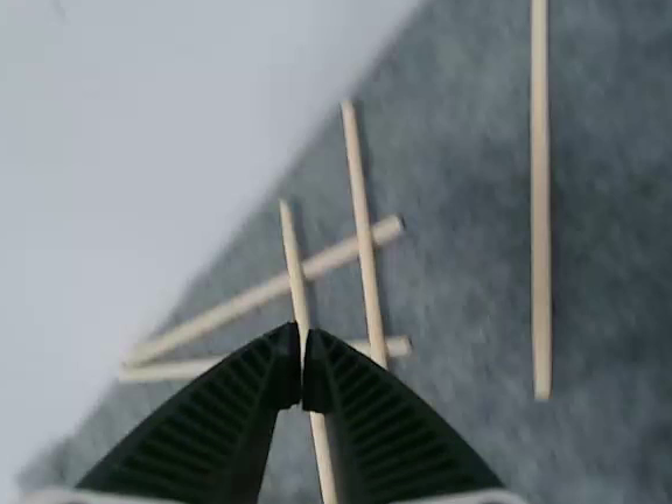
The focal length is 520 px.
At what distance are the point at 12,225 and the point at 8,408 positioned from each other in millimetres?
133

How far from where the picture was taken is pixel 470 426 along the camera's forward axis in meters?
0.19

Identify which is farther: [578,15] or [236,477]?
[578,15]

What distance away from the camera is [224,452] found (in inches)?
3.44

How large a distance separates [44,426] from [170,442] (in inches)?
11.61

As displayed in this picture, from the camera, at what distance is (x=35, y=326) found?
274 mm

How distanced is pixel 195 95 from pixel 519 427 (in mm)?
186

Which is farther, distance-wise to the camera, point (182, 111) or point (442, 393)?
point (182, 111)

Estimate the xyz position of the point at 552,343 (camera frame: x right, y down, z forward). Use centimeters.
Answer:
(7.4, 3.1, 17.9)

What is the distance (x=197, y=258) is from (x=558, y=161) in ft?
0.62

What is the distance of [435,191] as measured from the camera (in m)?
0.22

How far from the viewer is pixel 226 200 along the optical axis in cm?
27.7

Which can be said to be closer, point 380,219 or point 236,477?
point 236,477

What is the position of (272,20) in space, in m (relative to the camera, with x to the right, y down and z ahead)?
(-0.027, -0.099, 0.226)

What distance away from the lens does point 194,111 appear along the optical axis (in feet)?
0.77

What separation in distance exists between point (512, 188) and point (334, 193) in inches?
3.56

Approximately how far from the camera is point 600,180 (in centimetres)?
18.4

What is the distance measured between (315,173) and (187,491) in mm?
209

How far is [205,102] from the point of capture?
0.23m

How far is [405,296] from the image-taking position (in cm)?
22.0

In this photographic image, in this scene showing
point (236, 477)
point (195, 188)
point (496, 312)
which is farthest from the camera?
point (195, 188)

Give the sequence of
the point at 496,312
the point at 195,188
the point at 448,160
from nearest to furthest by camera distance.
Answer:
the point at 496,312
the point at 448,160
the point at 195,188

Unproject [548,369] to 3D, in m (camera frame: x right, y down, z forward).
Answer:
(0.072, 0.039, 0.178)
